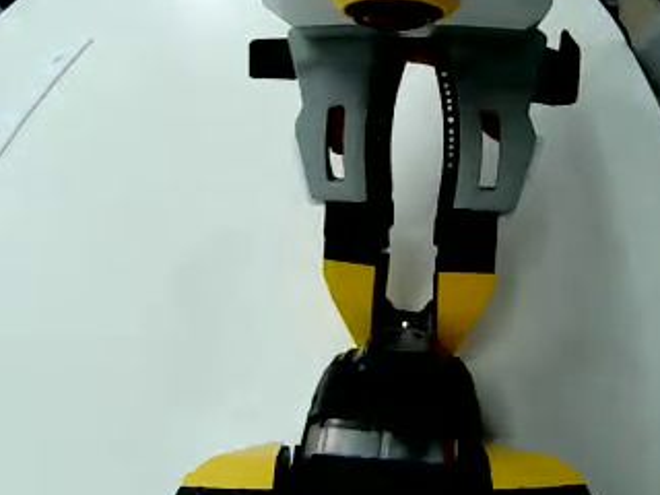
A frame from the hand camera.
Find the distance between the surface at column 79, row 77 and the camera. (Unit: cm) Digits only.
Answer: 39.4
Based on this photo, what's the distance between the surface at column 607, row 483 and the case at column 388, row 487? (Unit: cm) Digits only.
Answer: 12.3
Depth check: is the surface at column 502, row 207 in front of the case at column 388, row 487 from the camera's point of view?
Answer: no
Which of the surface at column 126, row 62 or the surface at column 576, row 304 is the shorter distance from the camera?
Answer: surface at column 576, row 304
How long would a straight line from the surface at column 79, row 77 to the surface at column 34, row 194 be? (Unit: cm) Digits only.
Answer: 16.9
